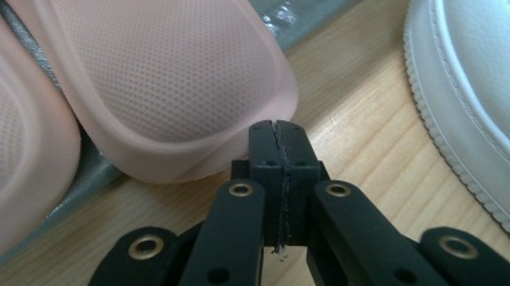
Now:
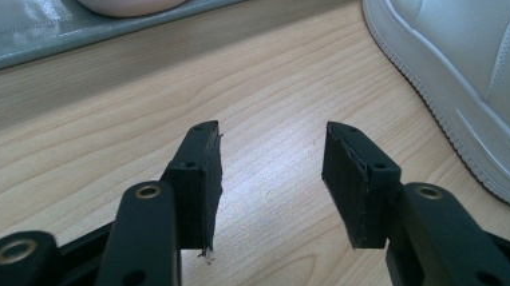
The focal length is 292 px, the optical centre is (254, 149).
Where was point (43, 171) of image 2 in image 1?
out of view
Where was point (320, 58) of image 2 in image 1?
hidden
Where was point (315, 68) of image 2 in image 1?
hidden
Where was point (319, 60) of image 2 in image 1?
hidden
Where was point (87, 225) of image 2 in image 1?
out of view
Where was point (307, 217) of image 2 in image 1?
out of view
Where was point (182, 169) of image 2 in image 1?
on the gripper
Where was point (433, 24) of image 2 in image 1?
out of view
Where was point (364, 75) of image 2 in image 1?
hidden
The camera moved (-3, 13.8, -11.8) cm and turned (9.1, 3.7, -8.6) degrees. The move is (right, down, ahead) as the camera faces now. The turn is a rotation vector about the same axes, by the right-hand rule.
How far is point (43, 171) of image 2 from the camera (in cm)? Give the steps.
Match in image 1: out of view, so can't triangulate
Depth ≈ 15.0 cm
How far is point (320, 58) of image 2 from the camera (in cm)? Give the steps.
Match in image 1: hidden, so can't triangulate
Depth ≈ 24.1 cm
